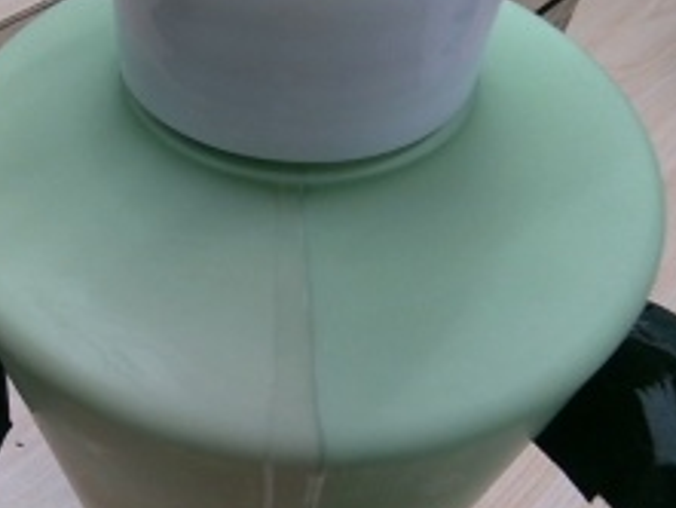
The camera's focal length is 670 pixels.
How far back from the spot at pixel <62, 32> is the spot at pixel <542, 475> along the optical axis?
1: 41.0 cm
2: 11.2 cm
3: 17.3 cm
4: 26.6 cm
3: 17.3 cm
How far do you reckon the spot at pixel <4, 154> is from the spot at pixel <224, 206>?
1: 1.4 cm
2: 4.4 cm
3: 2.5 cm
3: 2.5 cm
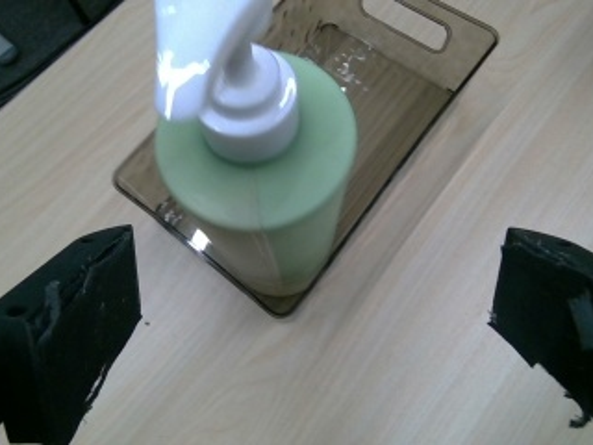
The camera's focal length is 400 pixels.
How far do you reckon the spot at pixel <375, 384> is from the spot at pixel <397, 106>?
1: 23.9 cm
2: 13.4 cm
1: 23.9 cm
